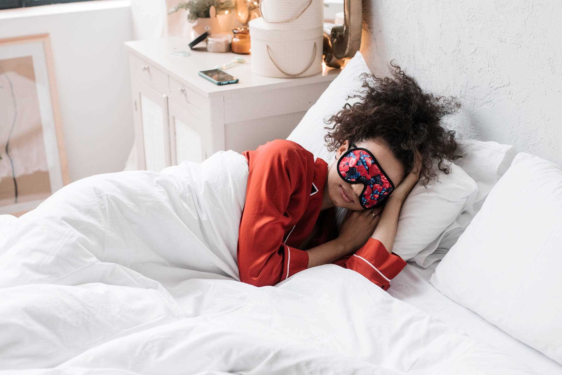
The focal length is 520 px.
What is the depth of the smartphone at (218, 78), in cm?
181.4
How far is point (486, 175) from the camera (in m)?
1.332
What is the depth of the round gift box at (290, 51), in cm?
181.9
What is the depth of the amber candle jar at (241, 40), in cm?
213.5
